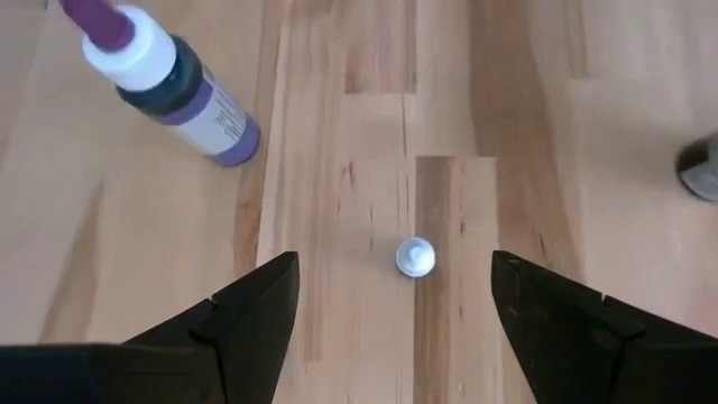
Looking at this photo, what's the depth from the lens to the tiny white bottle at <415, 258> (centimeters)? 15.7 centimeters
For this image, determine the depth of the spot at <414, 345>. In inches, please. 7.3 inches
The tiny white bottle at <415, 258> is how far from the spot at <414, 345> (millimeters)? 57 millimeters
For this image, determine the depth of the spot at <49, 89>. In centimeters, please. 24.4 centimeters
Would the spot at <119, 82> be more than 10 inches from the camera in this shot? no
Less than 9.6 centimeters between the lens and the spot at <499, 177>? no
